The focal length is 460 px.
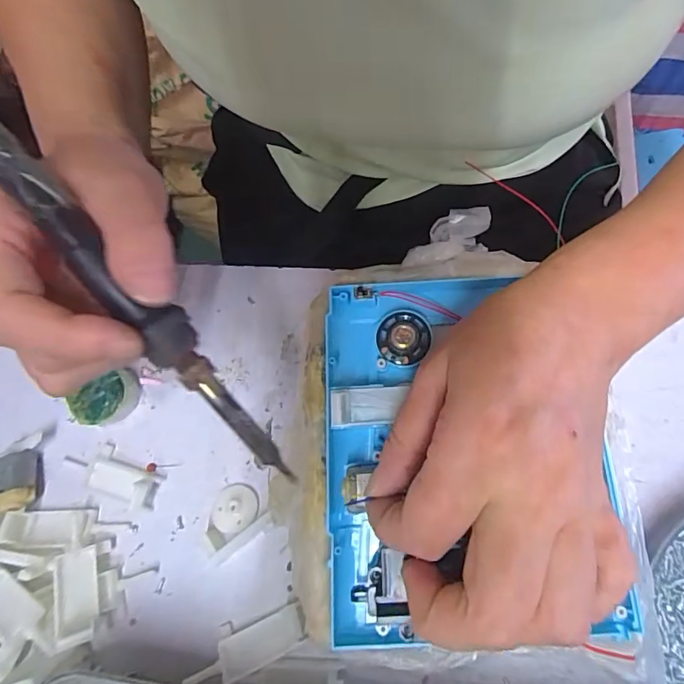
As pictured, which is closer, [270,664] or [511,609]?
[511,609]

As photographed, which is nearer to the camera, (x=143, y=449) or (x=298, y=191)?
(x=143, y=449)

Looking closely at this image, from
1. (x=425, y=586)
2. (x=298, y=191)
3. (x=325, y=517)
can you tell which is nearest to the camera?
(x=425, y=586)

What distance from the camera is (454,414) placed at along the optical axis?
163 mm

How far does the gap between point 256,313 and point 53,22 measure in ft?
0.660

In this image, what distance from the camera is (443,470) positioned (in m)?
0.160

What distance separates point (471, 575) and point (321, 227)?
0.259m

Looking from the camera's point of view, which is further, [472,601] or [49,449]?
[49,449]

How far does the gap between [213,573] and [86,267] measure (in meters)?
0.174

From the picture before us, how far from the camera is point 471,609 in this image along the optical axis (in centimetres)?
14.9

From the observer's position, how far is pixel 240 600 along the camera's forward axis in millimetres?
264

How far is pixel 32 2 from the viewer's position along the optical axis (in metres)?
0.267

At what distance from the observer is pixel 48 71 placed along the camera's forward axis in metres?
0.253

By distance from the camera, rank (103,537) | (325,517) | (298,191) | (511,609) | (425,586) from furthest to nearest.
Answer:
(298,191) > (103,537) > (325,517) > (425,586) > (511,609)

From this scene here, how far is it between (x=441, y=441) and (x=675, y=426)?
18.1 centimetres

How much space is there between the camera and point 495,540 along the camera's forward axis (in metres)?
0.154

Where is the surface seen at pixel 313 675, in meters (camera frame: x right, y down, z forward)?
(-0.011, 0.154, 0.242)

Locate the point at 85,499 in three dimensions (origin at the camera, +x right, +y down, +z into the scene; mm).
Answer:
(-138, 83, 286)

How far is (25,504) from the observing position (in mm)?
284

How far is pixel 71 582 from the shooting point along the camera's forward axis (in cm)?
26.1

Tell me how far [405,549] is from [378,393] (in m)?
0.080

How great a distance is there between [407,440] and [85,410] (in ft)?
0.616

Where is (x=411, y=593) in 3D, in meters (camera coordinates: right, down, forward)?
(0.026, 0.086, 0.172)
